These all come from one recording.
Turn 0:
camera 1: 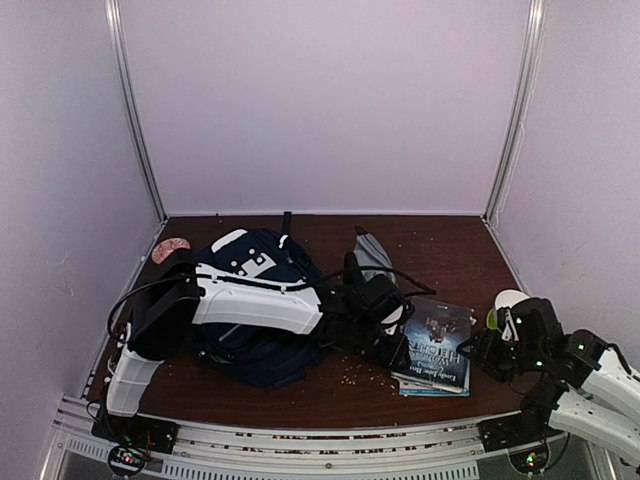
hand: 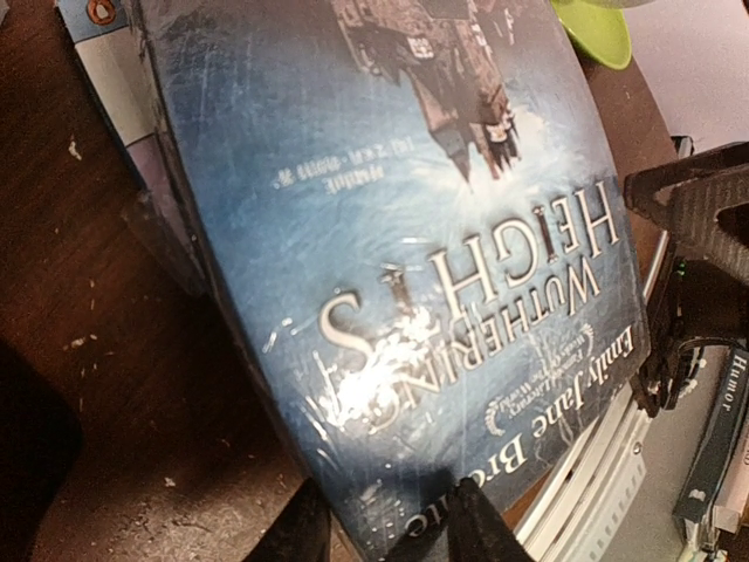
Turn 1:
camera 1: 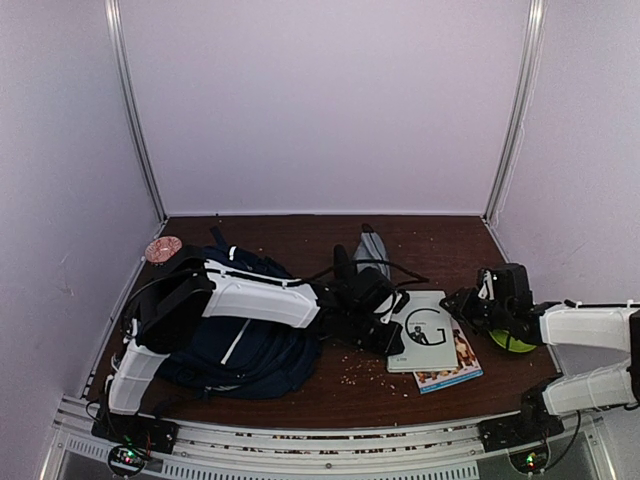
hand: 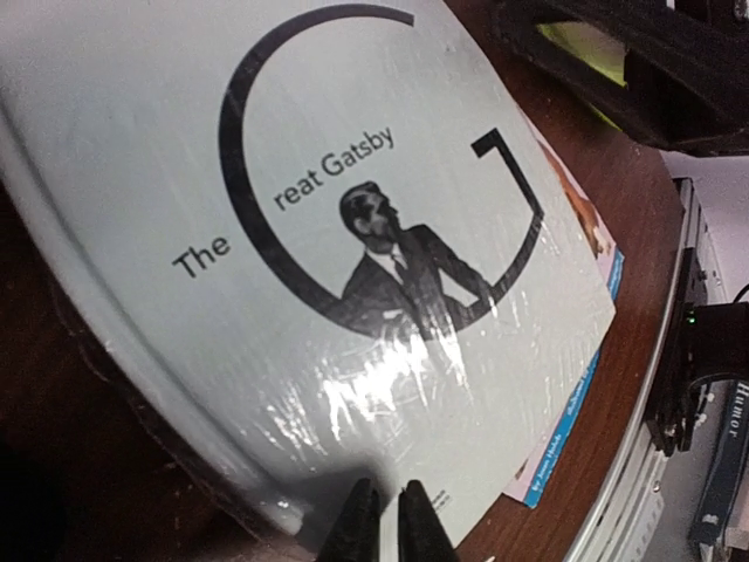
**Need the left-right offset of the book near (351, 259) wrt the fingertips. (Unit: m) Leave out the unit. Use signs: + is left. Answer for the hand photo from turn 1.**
+0.009

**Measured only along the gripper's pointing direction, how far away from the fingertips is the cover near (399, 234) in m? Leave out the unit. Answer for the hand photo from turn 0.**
0.021

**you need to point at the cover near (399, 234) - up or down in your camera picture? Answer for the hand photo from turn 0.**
up

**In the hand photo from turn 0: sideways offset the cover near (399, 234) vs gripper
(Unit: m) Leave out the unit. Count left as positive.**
-0.002

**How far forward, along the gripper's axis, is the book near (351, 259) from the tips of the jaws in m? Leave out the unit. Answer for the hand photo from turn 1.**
0.027

